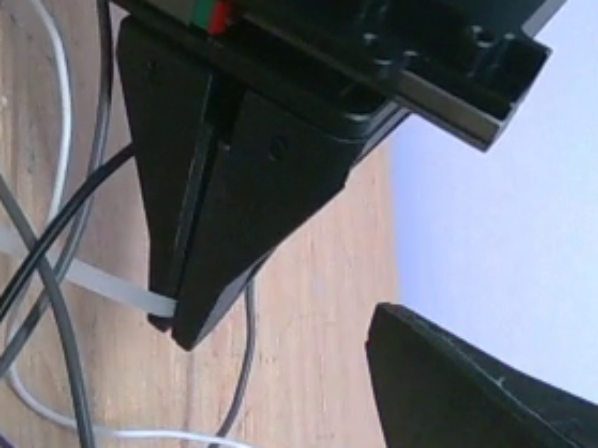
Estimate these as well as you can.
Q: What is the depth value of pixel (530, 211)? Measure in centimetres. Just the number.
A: 68.6
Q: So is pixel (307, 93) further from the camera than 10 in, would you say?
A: No.
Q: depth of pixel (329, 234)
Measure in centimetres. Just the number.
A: 47.5
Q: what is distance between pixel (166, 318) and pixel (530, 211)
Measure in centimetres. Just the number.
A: 52.8
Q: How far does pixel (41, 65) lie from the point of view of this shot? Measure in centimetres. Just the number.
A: 21.2
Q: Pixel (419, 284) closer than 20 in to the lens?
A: No.
